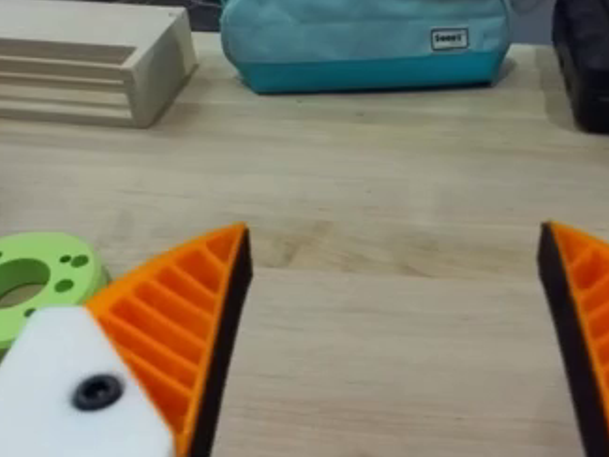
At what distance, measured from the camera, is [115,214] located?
1.513 ft

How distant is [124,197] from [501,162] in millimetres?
261

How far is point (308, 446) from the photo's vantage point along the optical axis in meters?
0.321

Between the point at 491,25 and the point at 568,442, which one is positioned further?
the point at 491,25

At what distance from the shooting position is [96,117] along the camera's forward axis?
0.543 meters

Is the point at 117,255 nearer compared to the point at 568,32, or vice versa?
the point at 117,255

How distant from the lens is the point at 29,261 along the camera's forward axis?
1.332ft

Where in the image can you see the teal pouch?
(368, 19)

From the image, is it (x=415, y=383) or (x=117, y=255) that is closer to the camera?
(x=415, y=383)

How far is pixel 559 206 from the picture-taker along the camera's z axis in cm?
43.5

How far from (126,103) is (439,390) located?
33.9 cm

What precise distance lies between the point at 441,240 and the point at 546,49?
11.27 inches

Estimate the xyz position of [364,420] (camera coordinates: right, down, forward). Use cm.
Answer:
(2.9, 9.1, 32.8)

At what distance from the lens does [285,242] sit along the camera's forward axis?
1.409ft

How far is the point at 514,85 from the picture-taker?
1.822 ft

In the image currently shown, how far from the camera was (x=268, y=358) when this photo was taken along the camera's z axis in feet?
1.187

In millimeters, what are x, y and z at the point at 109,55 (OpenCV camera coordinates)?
(-147, -133, 541)

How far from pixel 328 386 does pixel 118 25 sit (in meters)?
0.365
